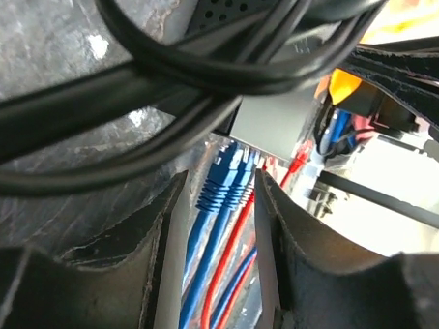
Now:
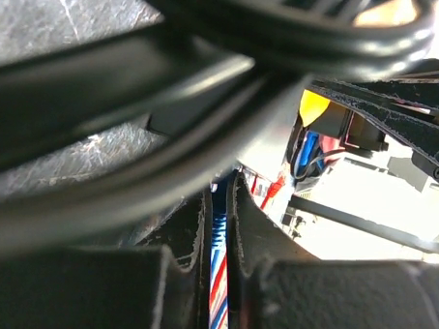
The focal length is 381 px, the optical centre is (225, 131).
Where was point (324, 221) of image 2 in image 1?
[356, 199]
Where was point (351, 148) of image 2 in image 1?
[380, 128]
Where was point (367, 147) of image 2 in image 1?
[397, 127]
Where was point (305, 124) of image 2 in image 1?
[334, 102]
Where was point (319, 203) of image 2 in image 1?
[352, 181]
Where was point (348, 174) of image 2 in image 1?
[384, 154]
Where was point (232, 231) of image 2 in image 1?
on the gripper
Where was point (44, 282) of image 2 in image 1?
on the gripper
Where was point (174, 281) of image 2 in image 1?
on the gripper
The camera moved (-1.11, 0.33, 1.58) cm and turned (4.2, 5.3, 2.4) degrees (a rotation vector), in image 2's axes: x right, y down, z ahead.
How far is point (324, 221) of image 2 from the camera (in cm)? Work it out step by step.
Match in image 1: (356, 199)
Lens distortion: small
Corrected for the turn = (356, 199) rotated by (-4.2, -5.3, -2.4) degrees = (323, 221)
Disparity in x = 323 − 324 = -1 px, too small to triangulate
Depth ≈ 469.1 cm
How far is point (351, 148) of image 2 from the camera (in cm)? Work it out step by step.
Match in image 1: (380, 128)
Lens distortion: small
Corrected for the turn = (380, 128) rotated by (-4.2, -5.3, -2.4) degrees = (341, 150)
Disparity in x = 341 − 351 = -10 px
Pixels from centre = 341 − 225 = 116 px
Depth = (focal length × move right − pixels from centre × move ahead) ÷ disparity = (381 × (-1.11) − 116 × 1.58) ÷ (-10) = (-422.91 − 183.28) ÷ (-10) = -606.19 ÷ (-10) = 60.6 cm
